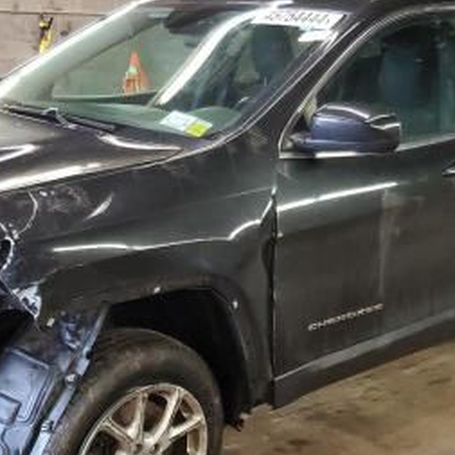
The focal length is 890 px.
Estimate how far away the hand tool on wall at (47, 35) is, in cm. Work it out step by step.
Edge pixels: (45, 14), (43, 51)
Actual size ≈ 35.3 cm
Apparent size = √((45 - 43)² + (51 - 14)²) = 37 px
Distance from the camera = focal length · actual size / apparent size = 890 · 35.3 / 37 = 849.1 cm
